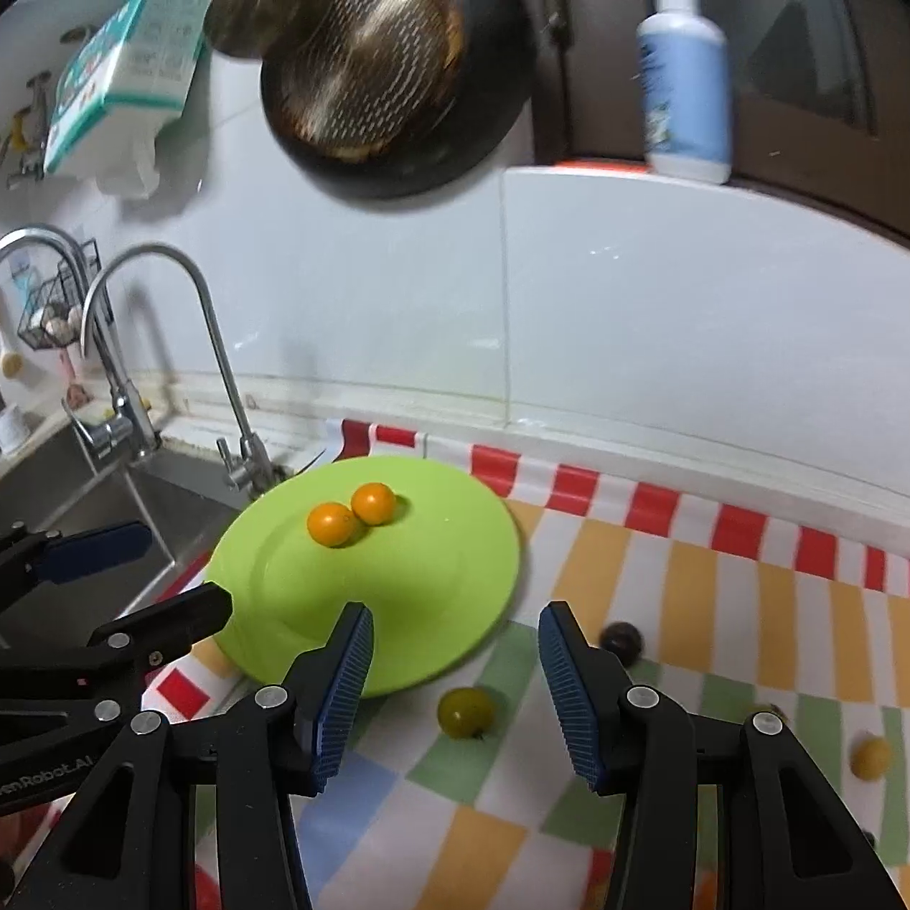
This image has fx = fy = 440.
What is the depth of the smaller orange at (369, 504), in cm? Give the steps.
True span ≈ 3.3 cm
Edges: (351, 504), (395, 504)
Span in the image = 395 − 351 = 44 px
Distance = focal length × true span / span in the image = 440 × 3.3 / 44 = 33.0 cm
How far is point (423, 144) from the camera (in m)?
0.219
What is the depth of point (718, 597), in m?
0.258
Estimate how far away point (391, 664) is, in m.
0.229
